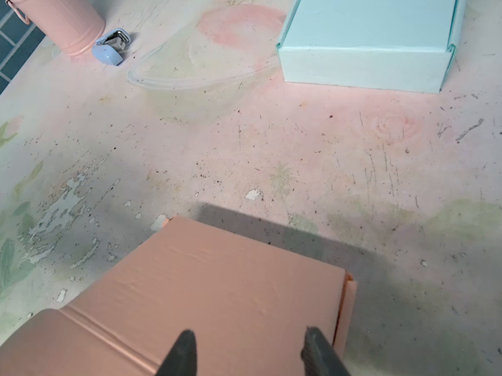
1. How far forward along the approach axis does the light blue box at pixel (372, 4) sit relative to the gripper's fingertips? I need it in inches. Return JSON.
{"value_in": 9.8}
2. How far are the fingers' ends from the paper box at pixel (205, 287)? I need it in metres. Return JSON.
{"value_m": 0.090}
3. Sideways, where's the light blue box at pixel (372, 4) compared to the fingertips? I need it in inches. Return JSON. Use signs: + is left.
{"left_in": -4.9}
